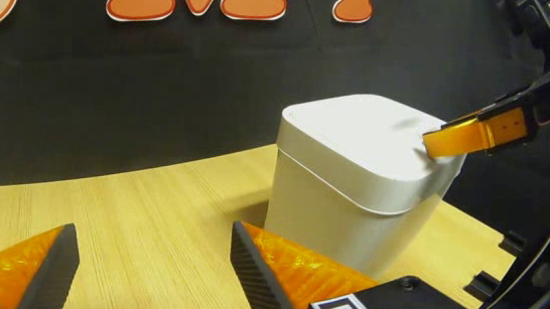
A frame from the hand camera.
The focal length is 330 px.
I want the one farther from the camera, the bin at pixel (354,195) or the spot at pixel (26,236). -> the spot at pixel (26,236)
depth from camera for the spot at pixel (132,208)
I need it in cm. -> 58.0 centimeters
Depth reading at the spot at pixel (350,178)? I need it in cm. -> 33.6 centimeters
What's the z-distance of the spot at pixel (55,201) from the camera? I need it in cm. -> 52.9 centimeters
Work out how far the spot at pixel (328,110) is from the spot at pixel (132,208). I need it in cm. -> 41.7 centimeters
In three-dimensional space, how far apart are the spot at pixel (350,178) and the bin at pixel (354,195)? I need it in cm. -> 2.1 centimeters
